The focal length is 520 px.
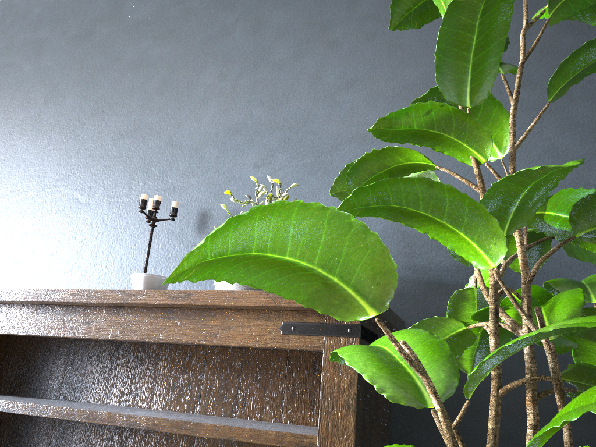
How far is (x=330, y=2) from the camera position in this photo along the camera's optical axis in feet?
6.89

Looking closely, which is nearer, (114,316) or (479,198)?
(114,316)

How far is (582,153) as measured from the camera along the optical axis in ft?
5.15

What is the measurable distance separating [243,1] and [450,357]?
6.70 ft

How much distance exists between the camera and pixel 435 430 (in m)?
1.47

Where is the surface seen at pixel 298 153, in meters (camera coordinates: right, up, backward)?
(0.00, 0.29, -1.93)

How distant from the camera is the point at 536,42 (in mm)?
981

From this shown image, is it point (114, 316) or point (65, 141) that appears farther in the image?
point (65, 141)

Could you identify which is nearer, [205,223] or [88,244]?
[205,223]

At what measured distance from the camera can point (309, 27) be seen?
6.88 feet

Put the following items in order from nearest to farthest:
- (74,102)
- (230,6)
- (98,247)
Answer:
(98,247) → (230,6) → (74,102)

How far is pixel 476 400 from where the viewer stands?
146cm

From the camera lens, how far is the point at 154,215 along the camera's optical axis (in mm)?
1899

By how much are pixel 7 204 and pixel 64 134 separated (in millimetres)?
418

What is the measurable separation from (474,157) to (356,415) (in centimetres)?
62

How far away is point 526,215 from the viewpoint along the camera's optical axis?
30.8 inches

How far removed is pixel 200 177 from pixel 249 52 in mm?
578

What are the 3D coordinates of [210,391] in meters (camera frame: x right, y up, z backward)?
(-0.29, -0.53, -1.70)

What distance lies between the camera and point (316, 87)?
6.53ft

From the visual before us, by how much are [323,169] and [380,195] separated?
1.13 metres

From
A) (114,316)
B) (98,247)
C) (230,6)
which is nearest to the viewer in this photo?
(114,316)

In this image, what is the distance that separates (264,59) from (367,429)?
151 cm

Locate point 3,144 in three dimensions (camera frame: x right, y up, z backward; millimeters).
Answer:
(-1454, 430, -2546)
